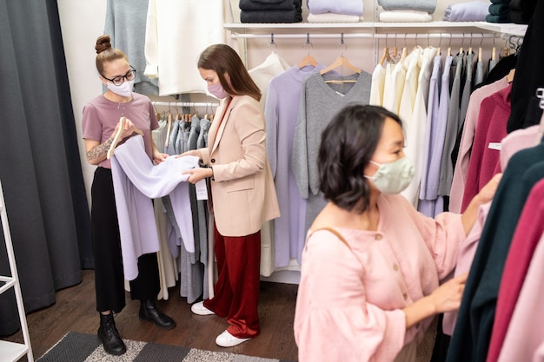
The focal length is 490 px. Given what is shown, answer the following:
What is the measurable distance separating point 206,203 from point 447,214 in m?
1.74

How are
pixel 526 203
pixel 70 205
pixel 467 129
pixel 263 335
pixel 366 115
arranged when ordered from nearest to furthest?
pixel 526 203 < pixel 366 115 < pixel 467 129 < pixel 263 335 < pixel 70 205

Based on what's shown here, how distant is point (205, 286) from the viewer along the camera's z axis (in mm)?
3096

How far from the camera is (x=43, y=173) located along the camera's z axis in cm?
316

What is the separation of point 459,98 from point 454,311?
1540 millimetres

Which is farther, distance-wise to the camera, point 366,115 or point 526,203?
point 366,115

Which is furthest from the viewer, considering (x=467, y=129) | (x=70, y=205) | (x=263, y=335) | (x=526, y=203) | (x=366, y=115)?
(x=70, y=205)

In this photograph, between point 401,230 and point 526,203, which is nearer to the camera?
point 526,203

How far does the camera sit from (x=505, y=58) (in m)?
2.29

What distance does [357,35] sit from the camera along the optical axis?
2816 mm

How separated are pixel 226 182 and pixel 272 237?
73 centimetres

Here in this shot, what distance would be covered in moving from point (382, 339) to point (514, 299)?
0.38 m

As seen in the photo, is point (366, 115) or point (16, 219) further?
point (16, 219)

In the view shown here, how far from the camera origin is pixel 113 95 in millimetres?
2521

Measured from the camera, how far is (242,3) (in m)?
2.75

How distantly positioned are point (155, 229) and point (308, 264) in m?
1.65

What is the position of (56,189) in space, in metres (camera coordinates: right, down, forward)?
(-1.43, 0.06, 3.24)

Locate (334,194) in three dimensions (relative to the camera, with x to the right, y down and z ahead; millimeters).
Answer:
(159, 33, 1254)

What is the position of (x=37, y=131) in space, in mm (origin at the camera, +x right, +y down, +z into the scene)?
(-1482, -313, 3102)

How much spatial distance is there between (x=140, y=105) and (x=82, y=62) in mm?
1097

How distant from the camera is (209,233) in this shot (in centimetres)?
299

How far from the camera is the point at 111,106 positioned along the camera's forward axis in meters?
2.51

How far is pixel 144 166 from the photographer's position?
2.58 metres
